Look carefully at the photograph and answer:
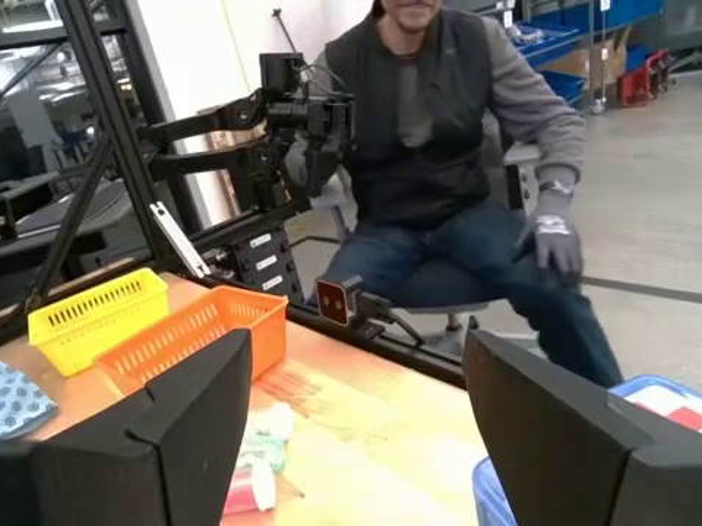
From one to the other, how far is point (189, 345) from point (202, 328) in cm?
2.3

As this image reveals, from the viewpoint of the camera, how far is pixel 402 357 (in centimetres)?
43.7

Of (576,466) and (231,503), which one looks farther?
(231,503)

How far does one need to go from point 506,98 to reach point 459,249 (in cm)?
27.3

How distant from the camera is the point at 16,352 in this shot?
64.3 cm

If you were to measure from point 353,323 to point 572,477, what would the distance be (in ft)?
1.344

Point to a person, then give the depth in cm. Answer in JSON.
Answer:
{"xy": [467, 146], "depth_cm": 86.9}

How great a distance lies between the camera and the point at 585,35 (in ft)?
11.595

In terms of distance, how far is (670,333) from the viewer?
4.784ft

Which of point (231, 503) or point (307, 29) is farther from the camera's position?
point (307, 29)

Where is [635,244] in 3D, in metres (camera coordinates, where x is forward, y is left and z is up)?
(1.970, -1.122, 0.072)

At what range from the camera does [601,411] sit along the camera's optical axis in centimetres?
7.2

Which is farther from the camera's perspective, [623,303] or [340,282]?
[623,303]

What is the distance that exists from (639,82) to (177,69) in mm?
3719

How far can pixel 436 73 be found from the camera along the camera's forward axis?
81.3cm

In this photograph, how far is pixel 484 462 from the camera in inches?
10.27

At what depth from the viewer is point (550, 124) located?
0.834 metres

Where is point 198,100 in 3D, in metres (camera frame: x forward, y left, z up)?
(1.568, 0.520, 0.553)
